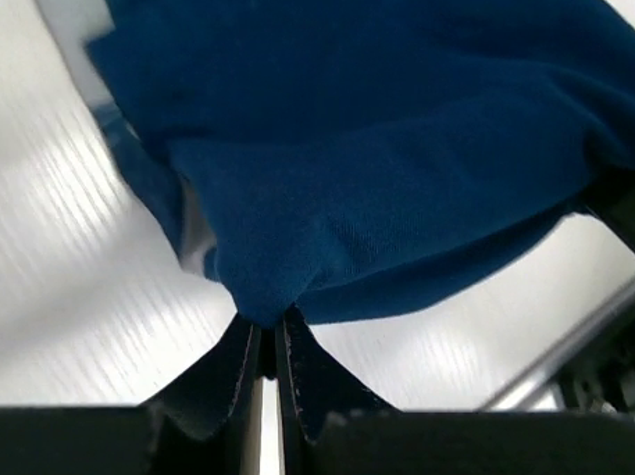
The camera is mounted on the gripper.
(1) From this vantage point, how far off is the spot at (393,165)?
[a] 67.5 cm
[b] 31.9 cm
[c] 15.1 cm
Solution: [c] 15.1 cm
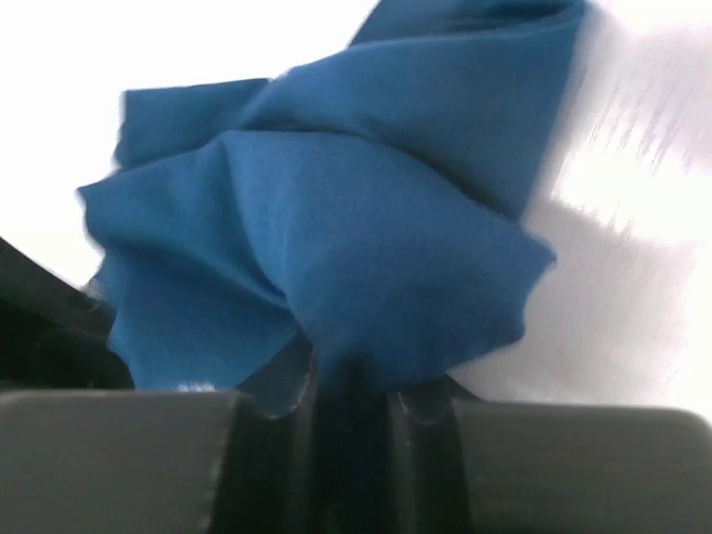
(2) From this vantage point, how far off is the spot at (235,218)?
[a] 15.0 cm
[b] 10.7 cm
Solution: [a] 15.0 cm
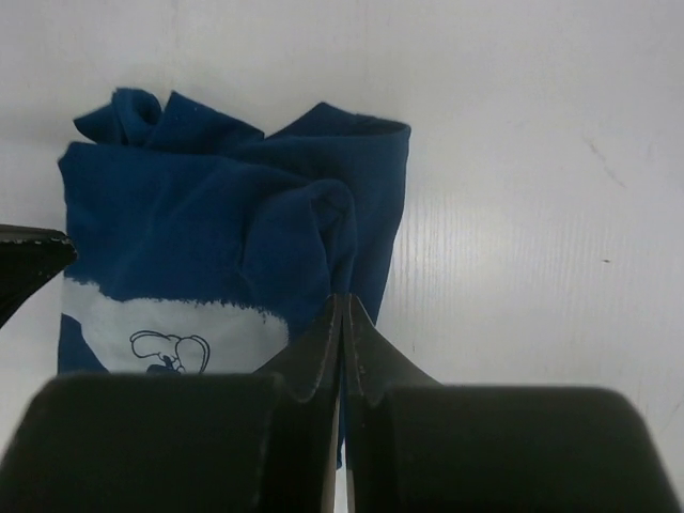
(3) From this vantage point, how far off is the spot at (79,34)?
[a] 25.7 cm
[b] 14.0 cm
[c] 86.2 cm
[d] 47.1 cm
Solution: [a] 25.7 cm
